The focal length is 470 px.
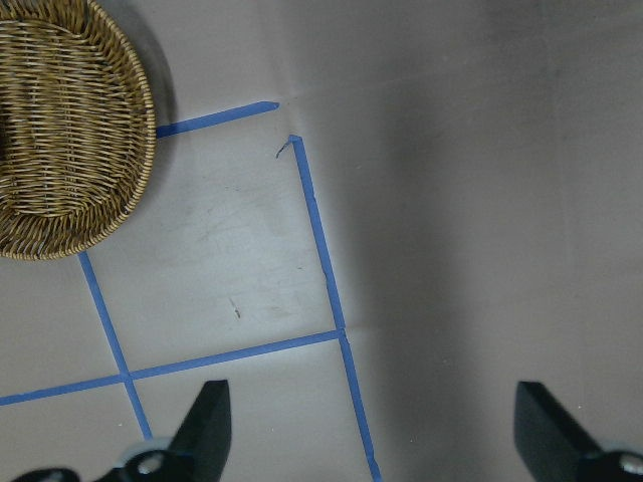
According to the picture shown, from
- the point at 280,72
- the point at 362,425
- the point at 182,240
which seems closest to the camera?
the point at 280,72

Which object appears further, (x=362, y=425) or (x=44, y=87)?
(x=362, y=425)

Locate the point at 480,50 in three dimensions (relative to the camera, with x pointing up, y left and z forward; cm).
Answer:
(16.6, -13.2, 41.0)

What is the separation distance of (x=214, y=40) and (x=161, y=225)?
179 millimetres

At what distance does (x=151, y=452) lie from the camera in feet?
0.324

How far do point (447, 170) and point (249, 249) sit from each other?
0.204 meters

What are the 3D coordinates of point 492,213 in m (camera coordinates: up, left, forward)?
(0.026, -0.155, 0.447)

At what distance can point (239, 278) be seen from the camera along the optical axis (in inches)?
18.45

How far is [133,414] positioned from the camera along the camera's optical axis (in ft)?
1.675

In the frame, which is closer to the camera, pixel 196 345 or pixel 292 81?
pixel 292 81

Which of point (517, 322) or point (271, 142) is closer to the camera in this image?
point (271, 142)

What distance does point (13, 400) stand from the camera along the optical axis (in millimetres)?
509

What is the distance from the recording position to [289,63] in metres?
0.416

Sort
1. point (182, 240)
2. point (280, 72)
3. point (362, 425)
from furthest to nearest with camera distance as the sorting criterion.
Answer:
point (362, 425) → point (182, 240) → point (280, 72)

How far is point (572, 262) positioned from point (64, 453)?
0.583 metres

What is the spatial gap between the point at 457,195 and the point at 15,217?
0.420m

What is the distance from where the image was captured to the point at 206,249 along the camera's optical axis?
18.17 inches

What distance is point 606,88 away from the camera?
0.417 metres

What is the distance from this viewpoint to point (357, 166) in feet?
1.438

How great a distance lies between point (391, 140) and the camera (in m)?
0.431

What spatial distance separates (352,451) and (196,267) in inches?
10.37

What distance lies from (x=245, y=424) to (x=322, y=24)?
41.1 centimetres

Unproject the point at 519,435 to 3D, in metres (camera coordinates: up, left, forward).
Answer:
(-0.056, -0.054, 0.133)
